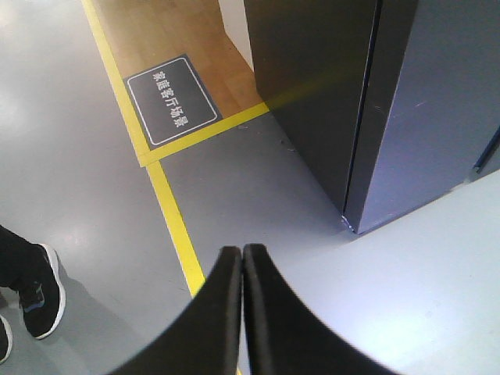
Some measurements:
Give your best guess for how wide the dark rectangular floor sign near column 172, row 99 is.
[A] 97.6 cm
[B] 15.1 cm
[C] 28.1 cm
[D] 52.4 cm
C
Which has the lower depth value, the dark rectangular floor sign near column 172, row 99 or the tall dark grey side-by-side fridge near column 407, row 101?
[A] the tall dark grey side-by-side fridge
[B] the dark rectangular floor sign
A
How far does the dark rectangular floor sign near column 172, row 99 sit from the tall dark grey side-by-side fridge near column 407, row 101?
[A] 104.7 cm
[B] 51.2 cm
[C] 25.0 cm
A
